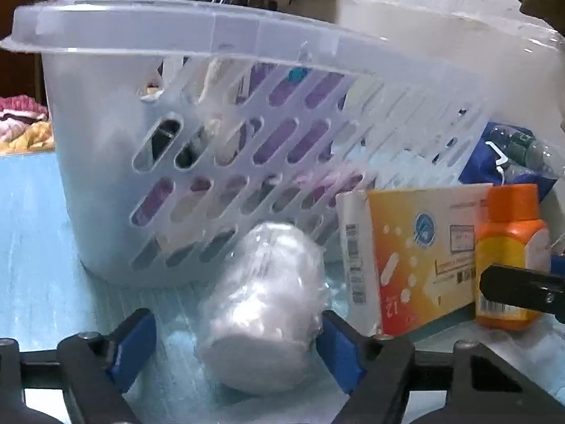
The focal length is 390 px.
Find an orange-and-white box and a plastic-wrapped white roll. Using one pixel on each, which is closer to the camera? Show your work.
Orange-and-white box: pixel (417, 256), depth ~ 17.5 cm
Plastic-wrapped white roll: pixel (264, 305), depth ~ 12.7 cm
Depths: 12.7 < 17.5
Closer to the camera: plastic-wrapped white roll
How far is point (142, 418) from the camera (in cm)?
12.9
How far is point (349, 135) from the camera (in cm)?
16.8
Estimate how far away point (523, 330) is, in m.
0.18
